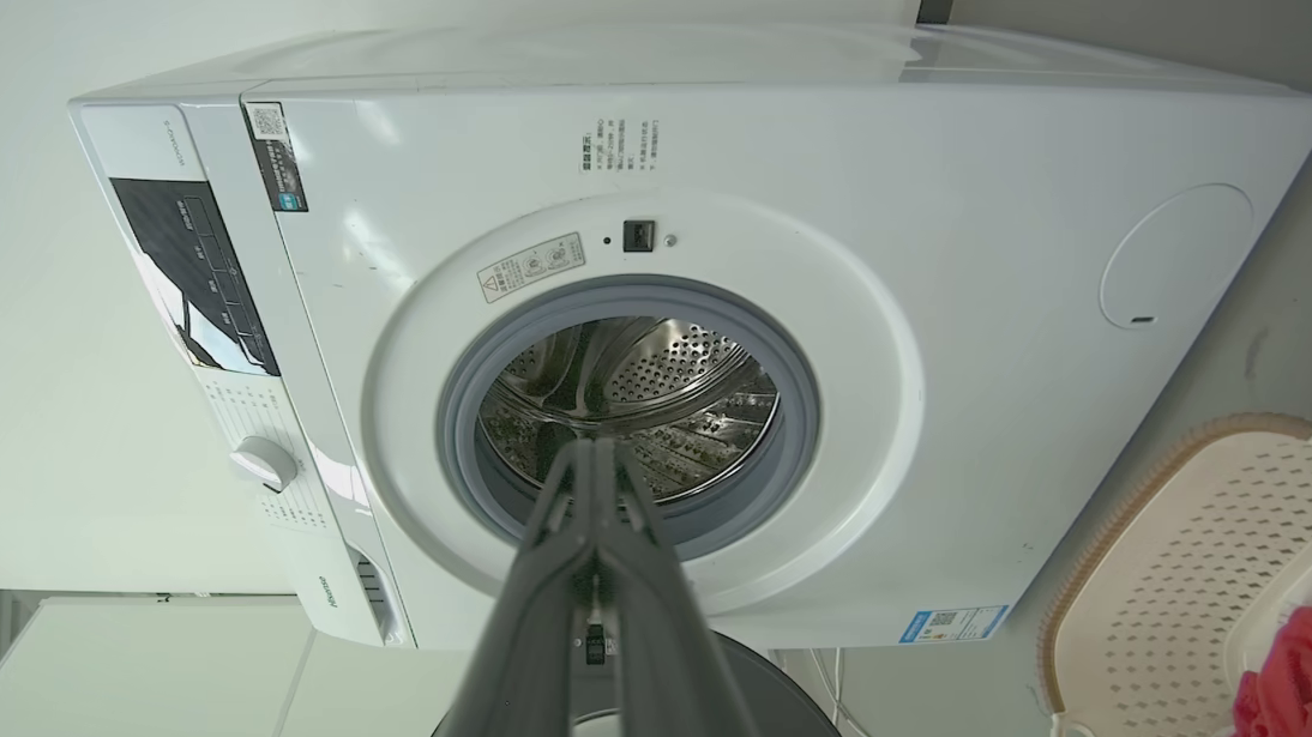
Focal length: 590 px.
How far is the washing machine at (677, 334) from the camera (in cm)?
45.4
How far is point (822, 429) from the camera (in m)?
0.530
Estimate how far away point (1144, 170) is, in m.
0.374
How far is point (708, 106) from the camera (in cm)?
35.0
